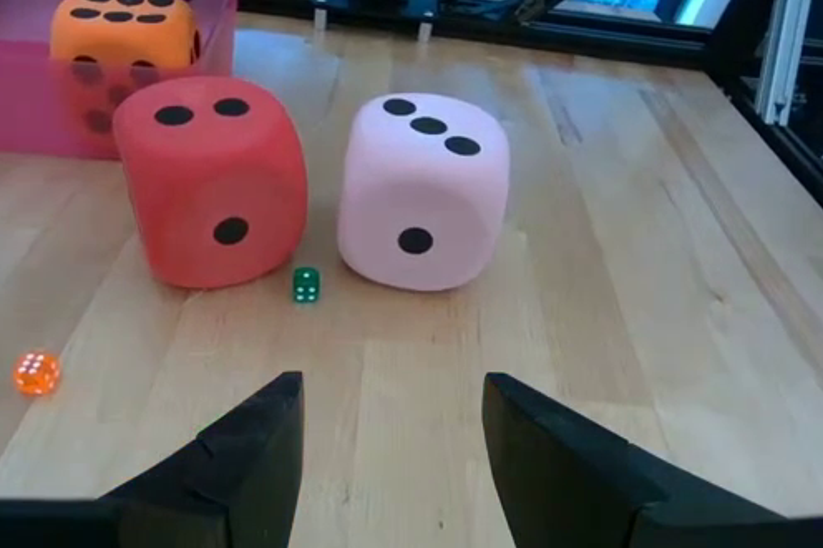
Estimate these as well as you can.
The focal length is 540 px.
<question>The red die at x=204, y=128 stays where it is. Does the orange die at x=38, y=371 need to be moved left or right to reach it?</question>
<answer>right</answer>
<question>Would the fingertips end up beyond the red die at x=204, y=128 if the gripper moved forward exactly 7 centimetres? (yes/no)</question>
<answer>no</answer>
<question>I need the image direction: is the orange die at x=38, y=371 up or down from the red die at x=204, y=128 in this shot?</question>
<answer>down</answer>
